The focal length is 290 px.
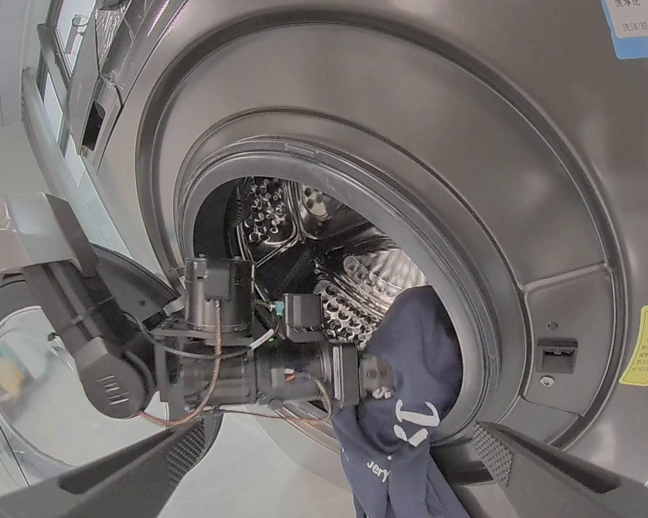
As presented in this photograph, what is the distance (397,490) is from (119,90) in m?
0.443

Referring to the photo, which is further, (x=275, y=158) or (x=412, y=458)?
(x=412, y=458)

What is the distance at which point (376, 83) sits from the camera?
11.5 cm

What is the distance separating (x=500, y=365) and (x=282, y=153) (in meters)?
0.178

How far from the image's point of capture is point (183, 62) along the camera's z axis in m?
0.159

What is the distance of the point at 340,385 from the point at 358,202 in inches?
5.64

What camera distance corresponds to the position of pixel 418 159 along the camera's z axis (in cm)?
12.5

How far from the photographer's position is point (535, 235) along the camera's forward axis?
108 millimetres

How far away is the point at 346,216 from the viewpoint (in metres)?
0.538

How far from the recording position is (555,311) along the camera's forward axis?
116 mm

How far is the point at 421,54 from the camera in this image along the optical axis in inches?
3.78

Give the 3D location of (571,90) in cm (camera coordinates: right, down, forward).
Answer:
(8.2, -5.8, 7.0)

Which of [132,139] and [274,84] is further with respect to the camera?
[132,139]

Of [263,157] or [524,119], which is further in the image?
[263,157]

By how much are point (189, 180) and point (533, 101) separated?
9.24 inches

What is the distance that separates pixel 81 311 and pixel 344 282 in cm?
49.8

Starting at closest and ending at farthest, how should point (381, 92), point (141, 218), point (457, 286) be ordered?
point (381, 92) < point (457, 286) < point (141, 218)

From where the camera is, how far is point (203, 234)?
11.22 inches

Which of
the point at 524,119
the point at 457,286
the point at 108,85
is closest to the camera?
the point at 524,119

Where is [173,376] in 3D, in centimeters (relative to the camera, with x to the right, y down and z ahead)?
(-11.3, 8.6, 19.3)

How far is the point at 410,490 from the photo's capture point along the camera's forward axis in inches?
8.38

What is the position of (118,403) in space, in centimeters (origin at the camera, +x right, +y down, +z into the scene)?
(-15.2, 10.4, 17.1)

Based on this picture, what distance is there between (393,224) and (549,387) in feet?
0.446
